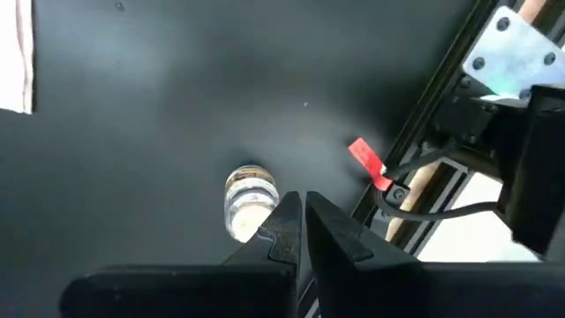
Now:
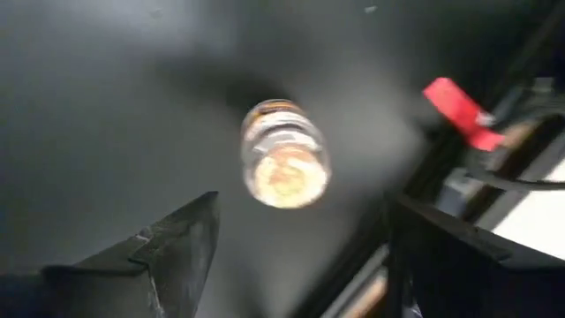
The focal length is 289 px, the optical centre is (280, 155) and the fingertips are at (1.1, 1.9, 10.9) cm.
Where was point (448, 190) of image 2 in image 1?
[375, 221]
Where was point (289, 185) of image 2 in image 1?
[253, 228]
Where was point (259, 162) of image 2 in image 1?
[234, 214]
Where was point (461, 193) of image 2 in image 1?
[386, 224]
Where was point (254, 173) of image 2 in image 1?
[232, 221]
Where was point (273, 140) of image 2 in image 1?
[242, 199]
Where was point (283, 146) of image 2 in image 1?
[250, 203]
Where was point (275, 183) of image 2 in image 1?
[244, 227]
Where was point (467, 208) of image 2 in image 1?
[395, 236]
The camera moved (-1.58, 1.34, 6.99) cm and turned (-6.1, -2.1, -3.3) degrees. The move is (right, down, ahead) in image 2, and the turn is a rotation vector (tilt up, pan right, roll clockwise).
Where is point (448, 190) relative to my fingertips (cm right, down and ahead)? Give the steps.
Match in image 1: (375, 221)
Lens distortion: small
With the camera's turn undone = (375, 221) rotated by (6.1, 2.1, 3.3) degrees = (382, 195)
Shift in x = 382 − 448 = -66 px
Pixels from centre = 382 − 280 = 102 px
Depth = (focal length × move right − pixels from centre × move ahead) ÷ shift = (289 × (-1.58) − 102 × 6.99) ÷ (-66) = (-456.62 − 712.98) ÷ (-66) = -1169.6 ÷ (-66) = 17.7 cm
Right of the camera = (x − centre x) × depth ÷ focal length = (448 − 280) × 17.7 ÷ 289 = 10.3 cm
Down from the camera = (y − centre y) × depth ÷ focal length = (190 − 155) × 17.7 ÷ 289 = 2.1 cm
Offset = (right, down, depth) − fingertips = (10.3, 2.1, 17.7) − (1.1, 1.9, 10.9) = (9.2, 0.2, 6.8) cm
Between the fingers? no
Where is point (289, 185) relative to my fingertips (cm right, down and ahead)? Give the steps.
Match in image 1: (253, 228)
Lens distortion: small
With the camera's turn undone = (253, 228) rotated by (6.1, 2.1, 3.3) degrees = (261, 195)
Shift in x = 261 − 289 = -28 px
Pixels from centre = 261 − 280 = -19 px
Depth = (focal length × move right − pixels from centre × move ahead) ÷ shift = (289 × (-1.58) − (-19) × 6.99) ÷ (-28) = (-456.62 − (-132.81)) ÷ (-28) = -323.81 ÷ (-28) = 11.6 cm
Right of the camera = (x − centre x) × depth ÷ focal length = (289 − 280) × 11.6 ÷ 289 = 0.4 cm
Down from the camera = (y − centre y) × depth ÷ focal length = (185 − 155) × 11.6 ÷ 289 = 1.2 cm
Offset = (right, down, depth) − fingertips = (0.4, 1.2, 11.6) − (1.1, 1.9, 10.9) = (-0.7, -0.7, 0.7) cm
Between the fingers? maybe
